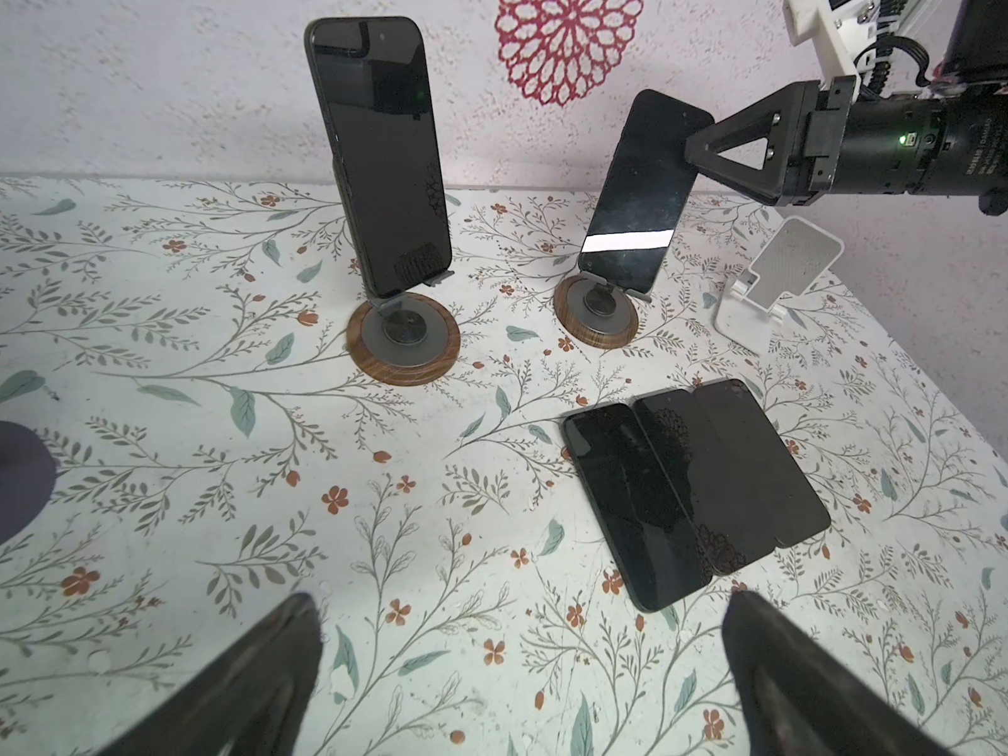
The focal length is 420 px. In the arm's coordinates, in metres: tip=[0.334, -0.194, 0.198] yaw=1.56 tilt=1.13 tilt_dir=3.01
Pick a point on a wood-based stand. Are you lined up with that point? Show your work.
Wood-based stand: pixel (402, 337)
Spot straight below the gripper: (439, 679)
Error right in the picture: about -0.058 m
Error up in the picture: about 0.218 m
Picture right, in the arm's axes = (cos(yaw), sin(yaw)) = (cos(1.56), sin(1.56)) = (0.011, 1.000)
Picture up, in the arm's axes = (-sin(yaw), cos(yaw)) = (-1.000, 0.011)
Move = error right * picture right + error up * picture up = -0.058 * (0.011, 1.000) + 0.218 * (-1.000, 0.011) = (-0.219, -0.056) m
Goal = tip + move = (0.334, -0.194) + (-0.219, -0.056) = (0.115, -0.250) m
Length of the move = sqrt((-0.219)^2 + (-0.056)^2) = 0.226 m
Lined up (within 0.02 m)? 0.226 >= 0.02, so no
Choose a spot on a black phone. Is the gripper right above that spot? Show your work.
Black phone: pixel (646, 523)
Spot straight below the gripper: (439, 679)
Error right in the picture: about 0.144 m
Error up in the picture: about 0.093 m
Picture right, in the arm's axes = (cos(yaw), sin(yaw)) = (cos(1.56), sin(1.56)) = (0.011, 1.000)
Picture up, in the arm's axes = (-sin(yaw), cos(yaw)) = (-1.000, 0.011)
Move = error right * picture right + error up * picture up = 0.144 * (0.011, 1.000) + 0.093 * (-1.000, 0.011) = (-0.091, 0.145) m
Goal = tip + move = (0.334, -0.194) + (-0.091, 0.145) = (0.243, -0.049) m
Length of the move = sqrt((-0.091)^2 + 0.145^2) = 0.171 m
Lined up (within 0.02 m)? 0.171 >= 0.02, so no
